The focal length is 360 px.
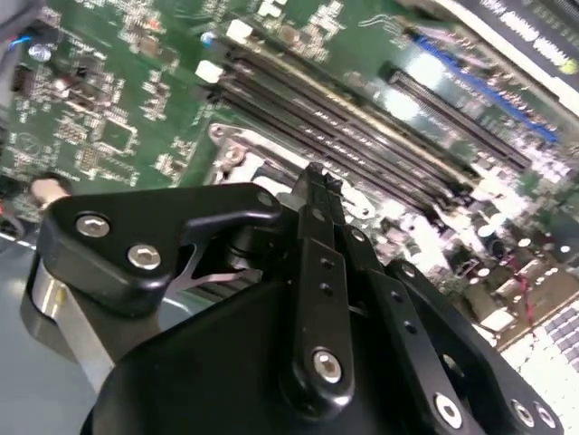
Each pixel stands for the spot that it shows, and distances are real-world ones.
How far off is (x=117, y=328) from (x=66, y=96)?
15.5 cm

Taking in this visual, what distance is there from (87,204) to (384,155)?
0.491ft

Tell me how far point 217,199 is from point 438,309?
0.230 ft

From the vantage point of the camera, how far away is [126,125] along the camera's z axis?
18.3cm

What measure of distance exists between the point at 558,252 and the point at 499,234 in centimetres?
3.5

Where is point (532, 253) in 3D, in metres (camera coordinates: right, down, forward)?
(0.146, 0.022, 0.212)

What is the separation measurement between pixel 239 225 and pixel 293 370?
0.050 metres

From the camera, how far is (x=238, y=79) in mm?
167

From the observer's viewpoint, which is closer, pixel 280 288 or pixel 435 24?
pixel 280 288

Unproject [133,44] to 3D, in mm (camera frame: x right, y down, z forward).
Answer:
(-71, -78, 163)

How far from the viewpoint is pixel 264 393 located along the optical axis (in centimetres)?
6.1

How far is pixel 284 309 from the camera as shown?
0.080 meters

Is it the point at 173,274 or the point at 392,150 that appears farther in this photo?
the point at 392,150

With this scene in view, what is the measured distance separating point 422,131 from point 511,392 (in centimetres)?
13.3

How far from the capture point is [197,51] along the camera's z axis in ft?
0.539

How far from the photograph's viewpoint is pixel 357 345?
81 millimetres

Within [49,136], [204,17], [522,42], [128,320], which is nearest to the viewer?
[128,320]

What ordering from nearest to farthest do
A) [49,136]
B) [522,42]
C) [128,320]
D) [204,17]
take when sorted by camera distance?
[128,320], [522,42], [204,17], [49,136]

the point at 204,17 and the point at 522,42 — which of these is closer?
the point at 522,42

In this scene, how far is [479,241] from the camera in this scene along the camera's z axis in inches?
8.67

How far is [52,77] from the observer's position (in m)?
0.171

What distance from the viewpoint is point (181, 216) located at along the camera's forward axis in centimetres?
8.8

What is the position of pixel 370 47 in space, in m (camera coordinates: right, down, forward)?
(0.038, -0.077, 0.163)
